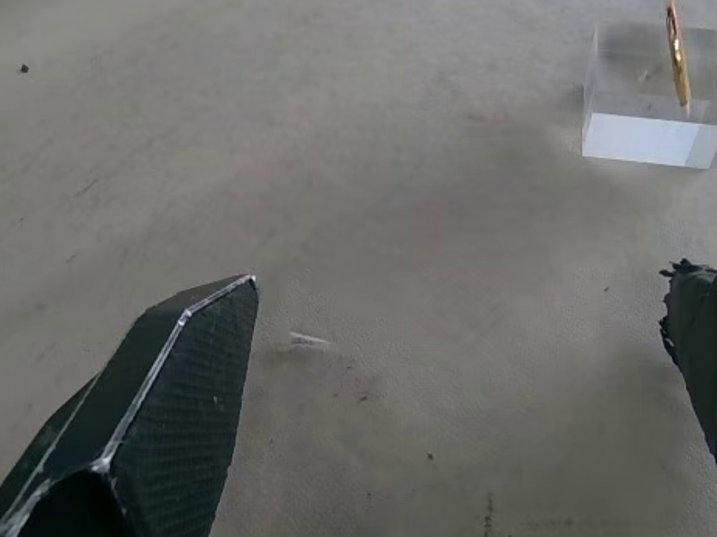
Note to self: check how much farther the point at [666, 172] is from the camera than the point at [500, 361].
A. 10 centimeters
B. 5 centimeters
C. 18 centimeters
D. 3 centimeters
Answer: D
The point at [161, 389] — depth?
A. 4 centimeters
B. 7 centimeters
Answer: B
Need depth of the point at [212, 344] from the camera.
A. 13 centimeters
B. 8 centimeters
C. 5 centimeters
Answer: B
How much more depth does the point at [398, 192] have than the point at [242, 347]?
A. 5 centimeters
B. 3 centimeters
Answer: A
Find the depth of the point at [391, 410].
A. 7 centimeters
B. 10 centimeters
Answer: B
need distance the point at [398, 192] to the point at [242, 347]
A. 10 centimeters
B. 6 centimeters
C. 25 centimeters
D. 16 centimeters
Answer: B
